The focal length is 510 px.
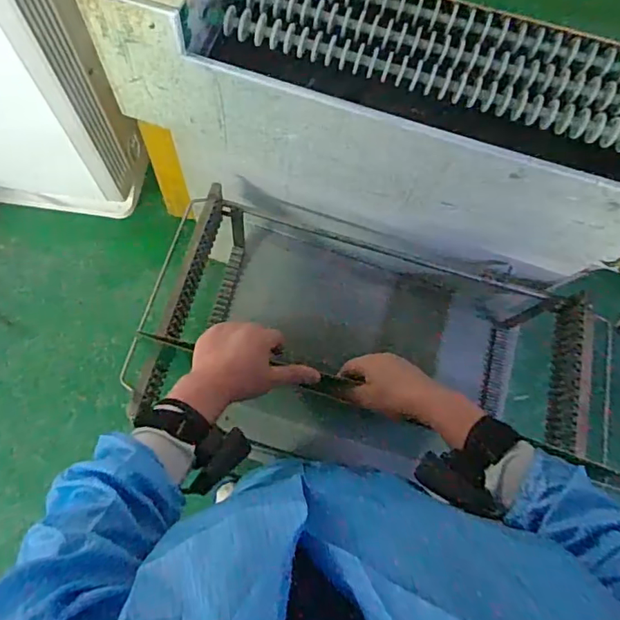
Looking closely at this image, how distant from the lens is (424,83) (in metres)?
0.683

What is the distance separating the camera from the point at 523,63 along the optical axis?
709mm

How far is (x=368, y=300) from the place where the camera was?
47.08 inches

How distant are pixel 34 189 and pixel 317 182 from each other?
1.241 metres

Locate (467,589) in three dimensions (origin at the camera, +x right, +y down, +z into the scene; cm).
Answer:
(12.8, 22.9, 46.3)

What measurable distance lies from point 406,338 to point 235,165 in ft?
1.775

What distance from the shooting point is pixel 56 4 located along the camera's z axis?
0.912m

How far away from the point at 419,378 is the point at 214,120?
0.486m

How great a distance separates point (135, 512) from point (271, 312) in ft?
2.793

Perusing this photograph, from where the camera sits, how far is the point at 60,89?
1.044 m

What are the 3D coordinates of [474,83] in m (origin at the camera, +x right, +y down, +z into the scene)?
(0.221, -0.307, 0.691)

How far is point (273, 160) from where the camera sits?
0.831 m

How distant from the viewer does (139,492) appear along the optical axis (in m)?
0.449

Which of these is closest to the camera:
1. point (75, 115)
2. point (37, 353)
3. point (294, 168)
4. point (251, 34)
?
point (251, 34)

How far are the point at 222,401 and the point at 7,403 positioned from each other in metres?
1.276

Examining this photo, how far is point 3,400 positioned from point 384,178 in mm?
1369

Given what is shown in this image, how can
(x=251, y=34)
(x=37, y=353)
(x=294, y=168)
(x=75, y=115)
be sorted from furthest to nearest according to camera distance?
1. (x=37, y=353)
2. (x=75, y=115)
3. (x=294, y=168)
4. (x=251, y=34)

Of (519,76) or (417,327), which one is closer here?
(519,76)

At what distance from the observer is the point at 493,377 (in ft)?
3.719

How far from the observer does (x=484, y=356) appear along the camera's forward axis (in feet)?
3.749

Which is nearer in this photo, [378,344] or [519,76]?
[519,76]

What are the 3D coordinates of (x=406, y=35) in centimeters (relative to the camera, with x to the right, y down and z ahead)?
(13.4, -38.4, 70.2)

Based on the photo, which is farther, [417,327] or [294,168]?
[417,327]
